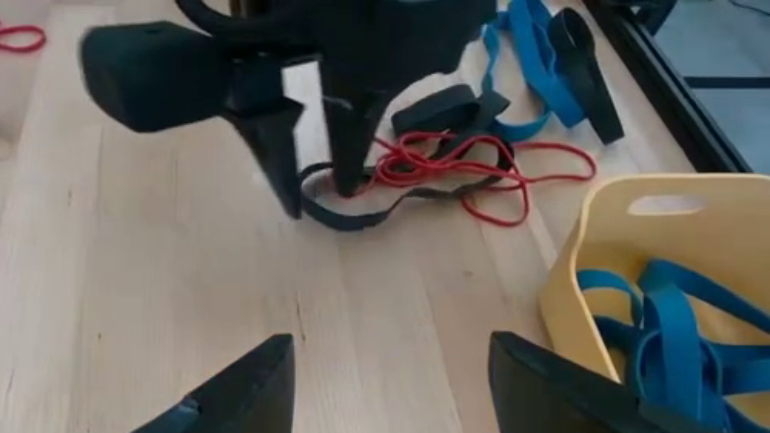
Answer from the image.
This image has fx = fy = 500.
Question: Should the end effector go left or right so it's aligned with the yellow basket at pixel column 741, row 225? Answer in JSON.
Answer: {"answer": "right"}

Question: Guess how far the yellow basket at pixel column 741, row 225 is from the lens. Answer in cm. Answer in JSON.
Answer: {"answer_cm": 27.4}

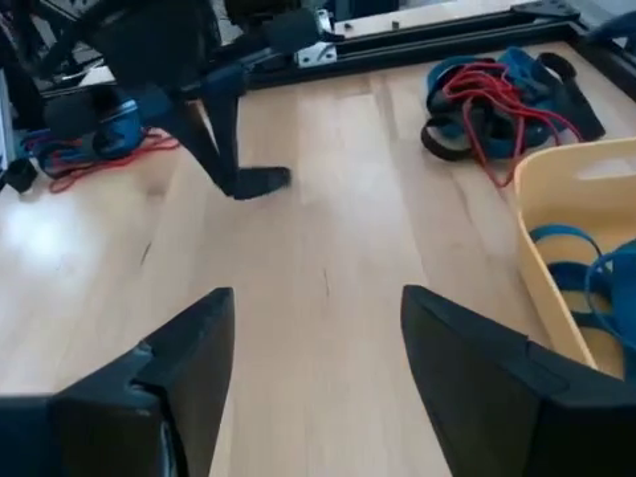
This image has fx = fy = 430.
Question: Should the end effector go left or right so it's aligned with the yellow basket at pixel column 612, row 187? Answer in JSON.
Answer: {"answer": "right"}

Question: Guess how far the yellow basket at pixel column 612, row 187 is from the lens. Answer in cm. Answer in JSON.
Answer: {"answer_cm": 28.8}

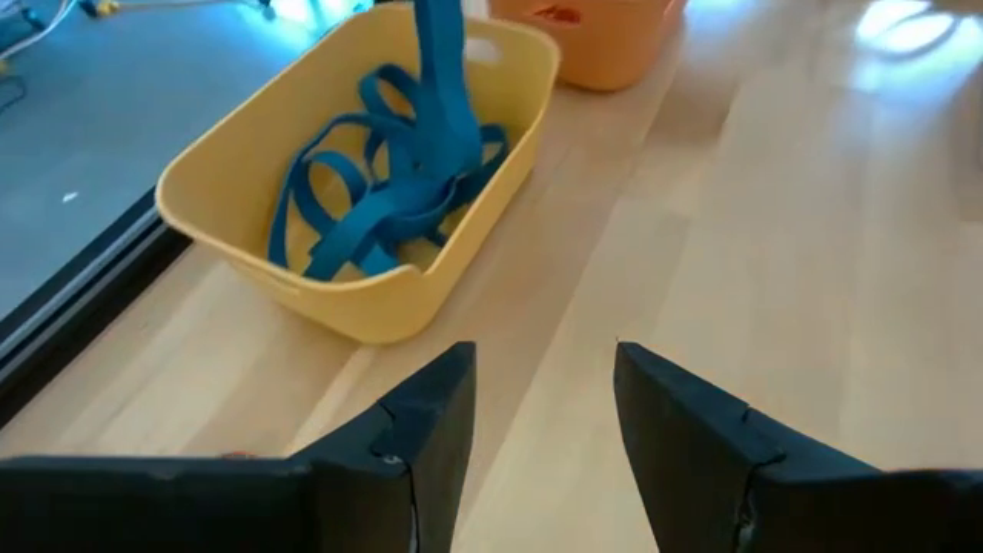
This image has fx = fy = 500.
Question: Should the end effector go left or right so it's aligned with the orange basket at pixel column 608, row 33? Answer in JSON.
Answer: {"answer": "right"}

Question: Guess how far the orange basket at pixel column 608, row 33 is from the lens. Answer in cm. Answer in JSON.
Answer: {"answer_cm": 33.5}

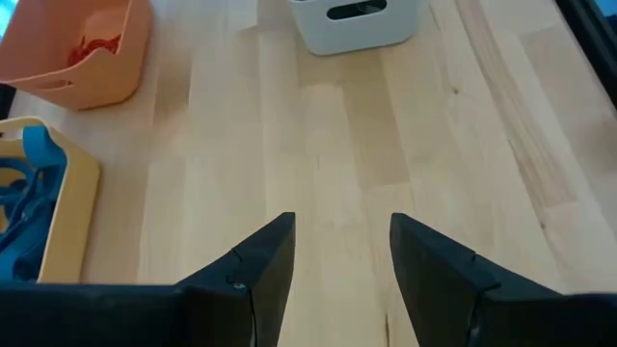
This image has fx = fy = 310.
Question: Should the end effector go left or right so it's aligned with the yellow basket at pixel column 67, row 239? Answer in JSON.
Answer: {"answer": "left"}

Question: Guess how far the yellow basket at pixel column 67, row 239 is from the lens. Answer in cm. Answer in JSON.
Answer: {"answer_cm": 30.9}

